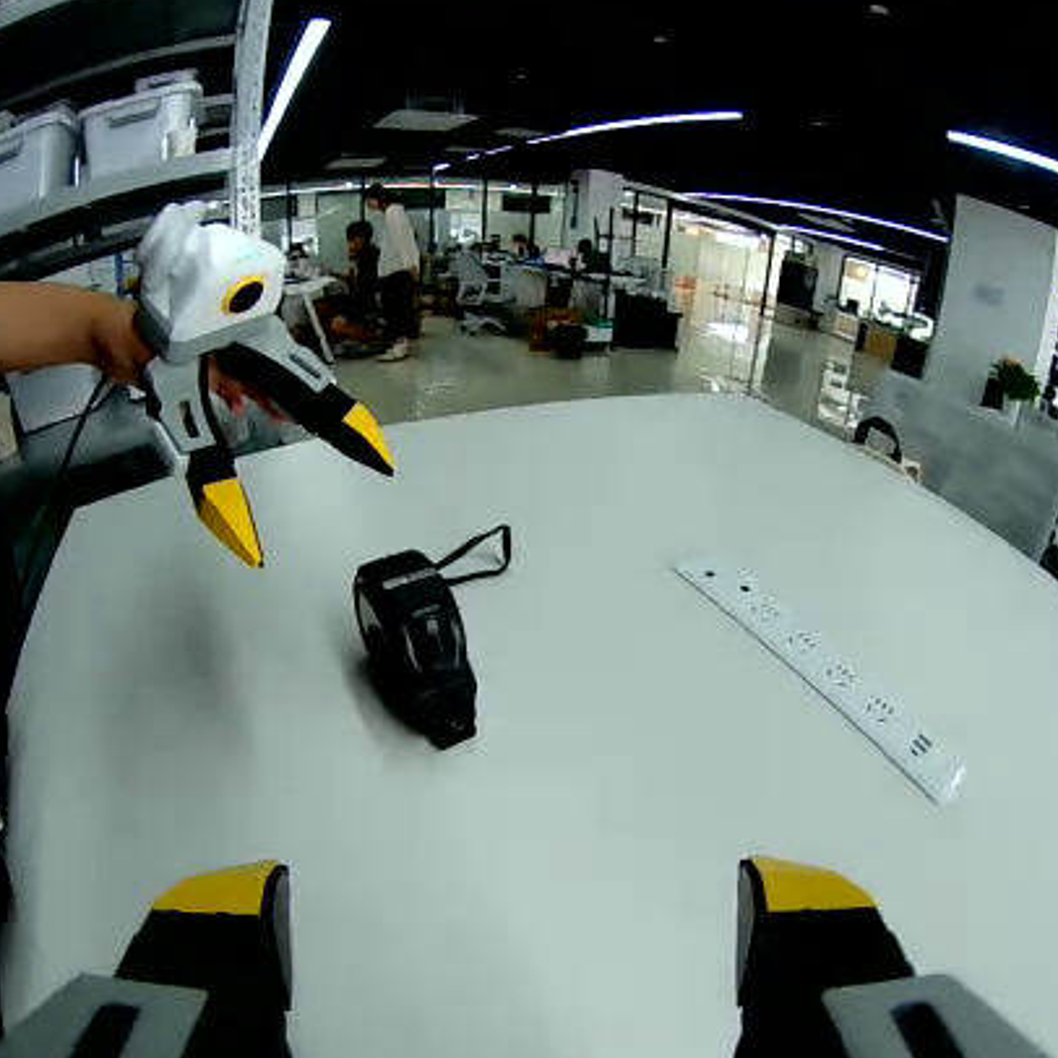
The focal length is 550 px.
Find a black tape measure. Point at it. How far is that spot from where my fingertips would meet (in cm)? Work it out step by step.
Where the fingertips would meet: at (534, 858), depth ≈ 12.5 cm
Black tape measure: at (413, 629), depth ≈ 28.0 cm
Forward = object depth - fingertip depth = 28.0 - 12.5 = 15.5 cm
Right of the fingertips ≈ -5.8 cm
Down from the fingertips ≈ -5.0 cm
Total distance = √(forward² + right² + down²) = √(15.5² + (-5.8)² + (-5.0)²) = 17.3 cm
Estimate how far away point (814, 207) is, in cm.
406.6
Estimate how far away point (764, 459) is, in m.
0.707
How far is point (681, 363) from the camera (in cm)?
419.8
